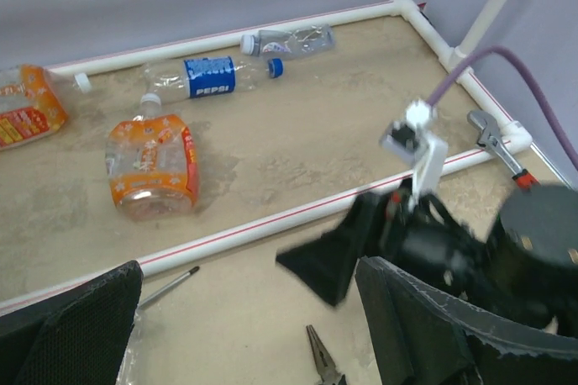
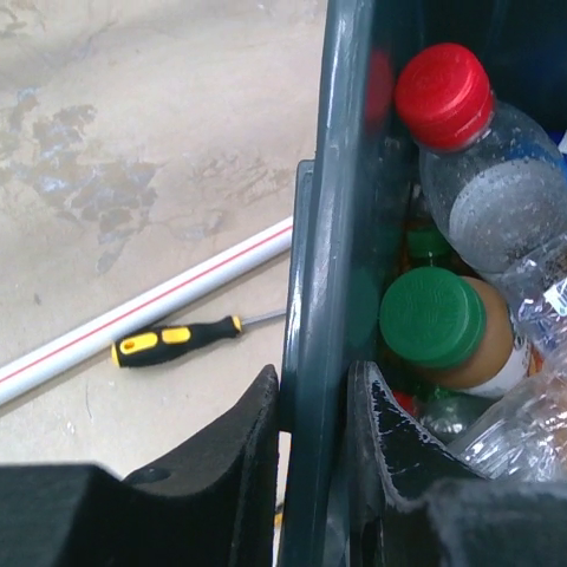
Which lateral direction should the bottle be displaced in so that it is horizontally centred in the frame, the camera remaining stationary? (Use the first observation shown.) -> right
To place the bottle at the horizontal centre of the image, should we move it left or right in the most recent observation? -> left
